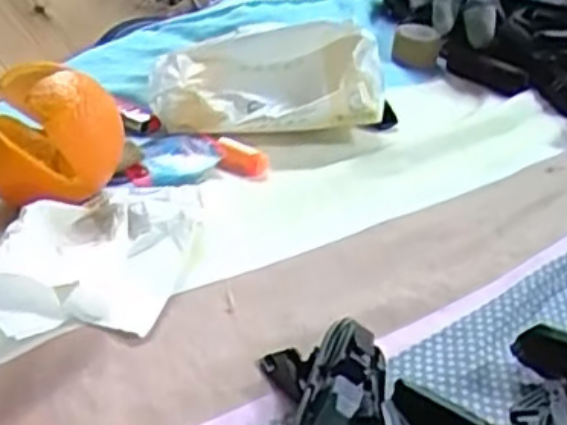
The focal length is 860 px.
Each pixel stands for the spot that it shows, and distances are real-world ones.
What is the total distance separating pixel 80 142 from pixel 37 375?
13.9 centimetres

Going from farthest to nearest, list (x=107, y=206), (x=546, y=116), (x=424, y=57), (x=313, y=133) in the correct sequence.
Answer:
(x=424, y=57) → (x=546, y=116) → (x=313, y=133) → (x=107, y=206)

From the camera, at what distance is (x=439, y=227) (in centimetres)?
48.0

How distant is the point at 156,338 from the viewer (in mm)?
372

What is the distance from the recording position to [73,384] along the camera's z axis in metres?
0.34

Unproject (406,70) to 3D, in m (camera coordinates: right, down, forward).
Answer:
(0.100, -0.115, 0.704)

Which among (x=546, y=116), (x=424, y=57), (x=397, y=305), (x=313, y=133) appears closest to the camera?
(x=397, y=305)

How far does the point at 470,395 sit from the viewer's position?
0.37 meters

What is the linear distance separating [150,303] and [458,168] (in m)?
0.24

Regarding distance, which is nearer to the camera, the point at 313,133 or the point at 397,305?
the point at 397,305

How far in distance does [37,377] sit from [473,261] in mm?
232

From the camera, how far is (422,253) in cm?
45.7

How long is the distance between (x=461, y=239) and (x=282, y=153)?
13.7 centimetres

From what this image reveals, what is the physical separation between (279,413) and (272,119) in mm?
249

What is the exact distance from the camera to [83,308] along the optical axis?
371 millimetres

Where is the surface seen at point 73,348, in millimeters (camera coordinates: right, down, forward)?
(-88, 57, 358)

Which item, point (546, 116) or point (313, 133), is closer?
point (313, 133)

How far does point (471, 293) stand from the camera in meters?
0.43

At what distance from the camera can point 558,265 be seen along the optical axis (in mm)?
449

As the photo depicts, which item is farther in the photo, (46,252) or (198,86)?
(198,86)

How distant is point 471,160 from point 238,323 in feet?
0.75

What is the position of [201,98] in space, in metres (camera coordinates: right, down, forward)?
(-0.053, -0.074, 0.555)

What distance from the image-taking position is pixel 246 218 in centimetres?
47.3
